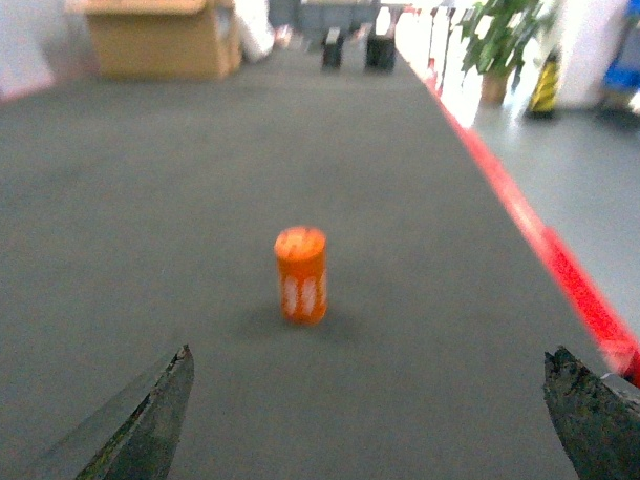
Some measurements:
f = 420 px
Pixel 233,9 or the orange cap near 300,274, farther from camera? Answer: Pixel 233,9.
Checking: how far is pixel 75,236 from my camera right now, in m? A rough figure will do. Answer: Approx. 0.55 m.
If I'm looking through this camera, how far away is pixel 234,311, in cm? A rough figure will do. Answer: Approx. 41 cm.
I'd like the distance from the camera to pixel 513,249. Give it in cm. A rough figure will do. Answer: Approx. 51 cm.
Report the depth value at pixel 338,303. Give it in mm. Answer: Approx. 423 mm.
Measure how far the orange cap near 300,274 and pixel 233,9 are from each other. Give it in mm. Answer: Approx. 1542 mm.
